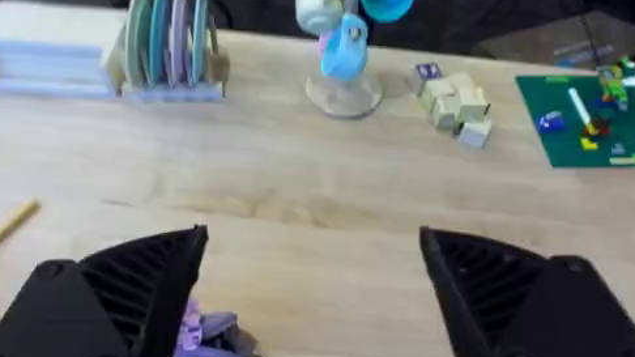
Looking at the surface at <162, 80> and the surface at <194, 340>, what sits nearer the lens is the surface at <194, 340>.
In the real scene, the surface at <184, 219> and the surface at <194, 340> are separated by 7.6 in, point to point.
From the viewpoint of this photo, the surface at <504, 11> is 89.0 in away.
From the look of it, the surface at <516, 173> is 22.8 in from the camera.
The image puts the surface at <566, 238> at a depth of 20.8 in.
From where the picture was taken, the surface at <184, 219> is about 20.2 in away.
